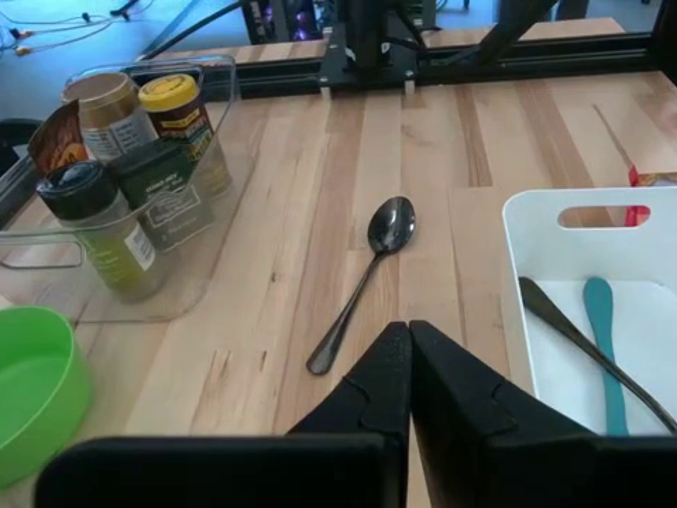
<question>The length of the jar near 78,191 is what? Reply in plain English.</question>
<answer>The span of the jar near 78,191 along its longest direction is 11.1 centimetres.</answer>
<question>Before I do anything, I need to know how wide the jar near 78,191 is. Reply in plain English.</question>
<answer>Width-wise, the jar near 78,191 comes in at 3.8 centimetres.</answer>
<question>Which has the lower depth value, the metal spoon near 391,226 or the teal spoon near 598,294? Reply in plain English.</question>
<answer>Of the metal spoon near 391,226 and the teal spoon near 598,294, the lower depth value goes to the teal spoon.</answer>
<question>Find the distance between the jar near 78,191 and the camera. Reply in plain English.</question>
<answer>Looking through the camera, the jar near 78,191 is about 30.1 centimetres away.</answer>
